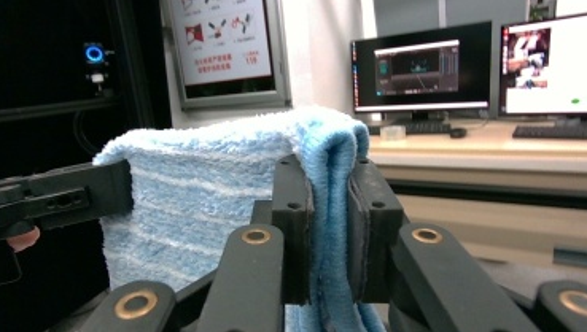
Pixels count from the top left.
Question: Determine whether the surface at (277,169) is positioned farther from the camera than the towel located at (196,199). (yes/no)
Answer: No

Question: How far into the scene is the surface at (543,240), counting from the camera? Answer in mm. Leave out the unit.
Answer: 1150

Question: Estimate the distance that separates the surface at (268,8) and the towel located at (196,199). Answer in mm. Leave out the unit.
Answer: 1364

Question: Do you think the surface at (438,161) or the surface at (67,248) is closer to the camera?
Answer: surface at (438,161)

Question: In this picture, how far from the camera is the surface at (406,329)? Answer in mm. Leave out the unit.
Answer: 70

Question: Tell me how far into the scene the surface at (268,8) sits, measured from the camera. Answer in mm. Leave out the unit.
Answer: 1351

